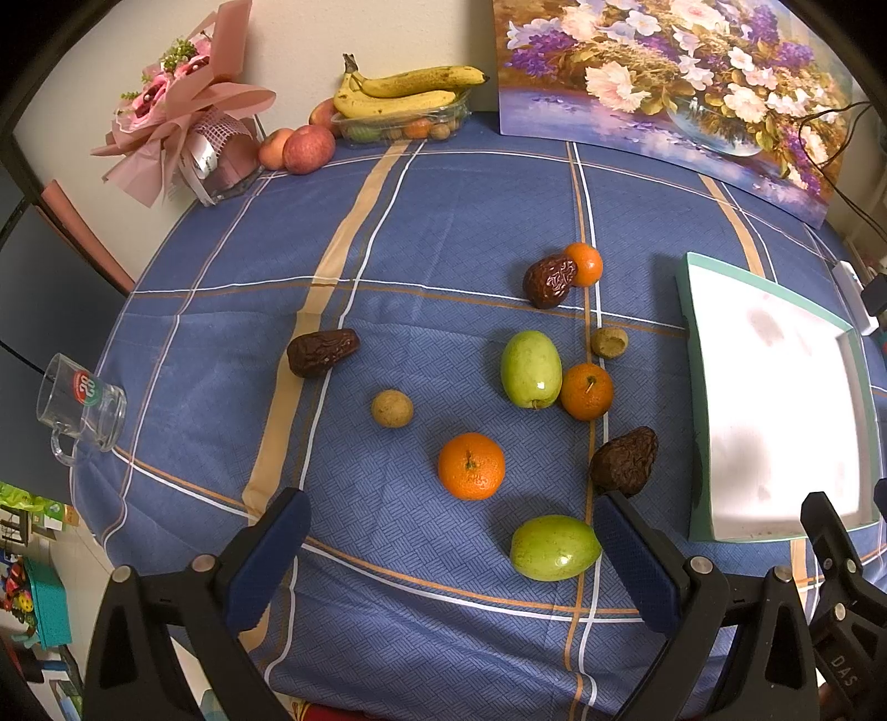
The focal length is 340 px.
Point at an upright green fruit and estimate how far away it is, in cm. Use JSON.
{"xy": [530, 368], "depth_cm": 19.3}
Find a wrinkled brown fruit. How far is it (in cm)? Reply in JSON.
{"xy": [625, 461], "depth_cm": 17.0}
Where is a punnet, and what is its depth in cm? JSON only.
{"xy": [381, 128], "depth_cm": 35.5}
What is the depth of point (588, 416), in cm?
19.6
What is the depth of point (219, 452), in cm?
22.9
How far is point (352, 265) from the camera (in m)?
0.283
